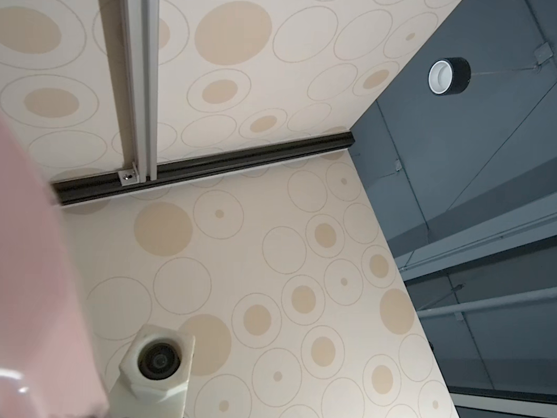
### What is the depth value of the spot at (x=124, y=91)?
53cm

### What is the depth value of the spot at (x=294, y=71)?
62cm

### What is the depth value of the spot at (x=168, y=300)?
68cm

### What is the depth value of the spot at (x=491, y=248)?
224cm

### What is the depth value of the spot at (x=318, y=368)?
72cm

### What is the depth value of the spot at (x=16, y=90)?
47cm

